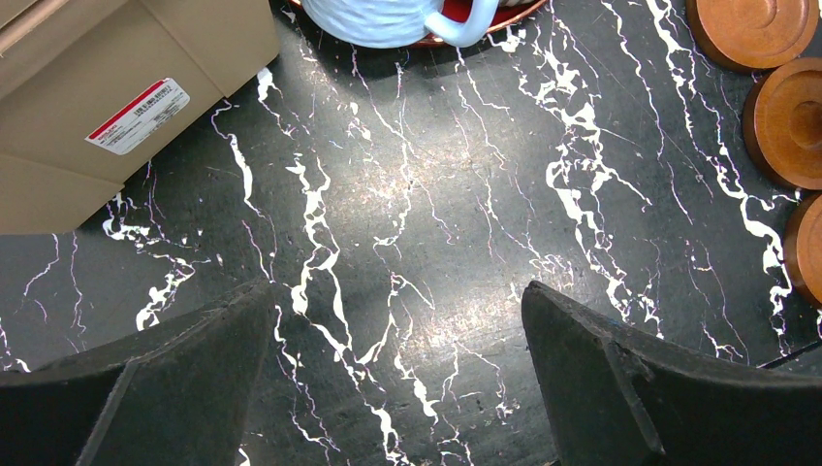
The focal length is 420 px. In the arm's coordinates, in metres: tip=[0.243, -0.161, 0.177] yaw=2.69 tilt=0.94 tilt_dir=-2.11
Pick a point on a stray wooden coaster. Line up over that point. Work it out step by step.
Stray wooden coaster: pixel (783, 104)
Spot straight below the gripper: (374, 274)
Offset right in the image ≈ 0.334 m
Offset up in the image ≈ 0.138 m
Image right, in the arm's axes = (cos(yaw), sin(yaw)) = (cos(2.69), sin(2.69)) = (-0.900, 0.436)
Image up, in the arm's axes = (-sin(yaw), cos(yaw)) = (-0.436, -0.900)
Move = offset right * image right + offset up * image up = 0.334 * (-0.900, 0.436) + 0.138 * (-0.436, -0.900) = (-0.361, 0.021) m
New position = tip + move = (0.243, -0.161) + (-0.361, 0.021) = (-0.118, -0.140) m
Distance to move = sqrt((-0.361)^2 + 0.021^2) = 0.362 m
Lined up before moving (within 0.02 m)? 0.362 >= 0.02, so no
